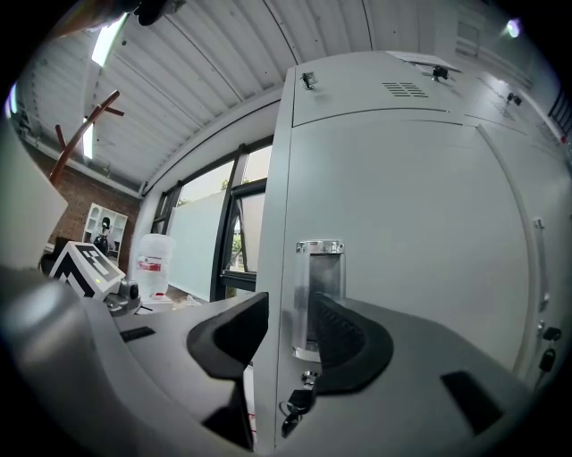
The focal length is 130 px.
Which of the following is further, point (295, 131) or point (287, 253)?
point (295, 131)

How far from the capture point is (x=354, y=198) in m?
0.112

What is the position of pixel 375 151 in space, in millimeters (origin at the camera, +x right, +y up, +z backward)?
(91, 78, -115)

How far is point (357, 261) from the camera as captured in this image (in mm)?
98

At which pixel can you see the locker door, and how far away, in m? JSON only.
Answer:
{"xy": [402, 224], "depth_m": 0.089}

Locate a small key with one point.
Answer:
(298, 404)

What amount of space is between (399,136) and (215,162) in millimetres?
2113

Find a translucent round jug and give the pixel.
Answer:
[154, 263]

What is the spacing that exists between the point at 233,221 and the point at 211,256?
0.425 meters

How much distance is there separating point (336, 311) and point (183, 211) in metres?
2.325

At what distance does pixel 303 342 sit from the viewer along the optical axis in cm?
10.0

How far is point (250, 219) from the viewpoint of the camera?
4.105 ft

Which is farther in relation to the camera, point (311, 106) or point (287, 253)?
point (311, 106)

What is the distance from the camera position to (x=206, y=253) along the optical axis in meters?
1.261

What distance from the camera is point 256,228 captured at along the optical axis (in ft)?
4.012

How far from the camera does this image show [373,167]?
112 millimetres

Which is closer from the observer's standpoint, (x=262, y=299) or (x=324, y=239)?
(x=262, y=299)

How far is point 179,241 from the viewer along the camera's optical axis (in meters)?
1.587

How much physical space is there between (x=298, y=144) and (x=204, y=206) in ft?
5.572

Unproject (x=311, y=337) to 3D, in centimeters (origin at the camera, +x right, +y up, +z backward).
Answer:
(2.1, -10.0, -9.9)
